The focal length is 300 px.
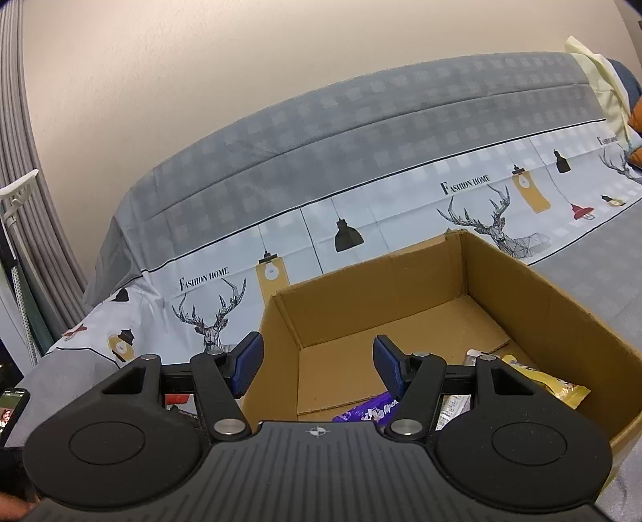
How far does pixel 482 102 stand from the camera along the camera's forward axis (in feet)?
1.935

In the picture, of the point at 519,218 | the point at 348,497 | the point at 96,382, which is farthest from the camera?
the point at 519,218

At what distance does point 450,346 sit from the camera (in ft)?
1.115

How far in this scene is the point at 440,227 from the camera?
590mm

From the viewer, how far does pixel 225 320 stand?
1.966 ft

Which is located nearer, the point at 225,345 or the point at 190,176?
the point at 225,345

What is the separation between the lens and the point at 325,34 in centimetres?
66.9

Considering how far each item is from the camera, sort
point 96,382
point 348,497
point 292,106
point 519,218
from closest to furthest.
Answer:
1. point 348,497
2. point 96,382
3. point 519,218
4. point 292,106

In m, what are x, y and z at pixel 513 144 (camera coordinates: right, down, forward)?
(0.490, -0.317, 0.594)

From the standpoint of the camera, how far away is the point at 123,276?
68.7 centimetres

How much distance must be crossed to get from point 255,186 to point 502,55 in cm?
78.2

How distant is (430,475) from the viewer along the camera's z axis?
4.2cm

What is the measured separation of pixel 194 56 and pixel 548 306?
1011 mm

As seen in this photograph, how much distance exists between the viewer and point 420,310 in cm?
42.8

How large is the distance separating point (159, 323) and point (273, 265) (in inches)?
12.11

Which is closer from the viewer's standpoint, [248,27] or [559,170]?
[559,170]

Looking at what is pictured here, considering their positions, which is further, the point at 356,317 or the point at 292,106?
the point at 292,106

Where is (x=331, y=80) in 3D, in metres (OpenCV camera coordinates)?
(0.034, -0.525, 0.718)

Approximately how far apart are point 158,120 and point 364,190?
0.668 meters

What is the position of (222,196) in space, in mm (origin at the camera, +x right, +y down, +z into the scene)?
(-221, -167, 652)

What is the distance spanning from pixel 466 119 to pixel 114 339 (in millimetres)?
919

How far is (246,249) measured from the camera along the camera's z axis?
0.639 m

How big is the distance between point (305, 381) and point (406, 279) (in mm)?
196
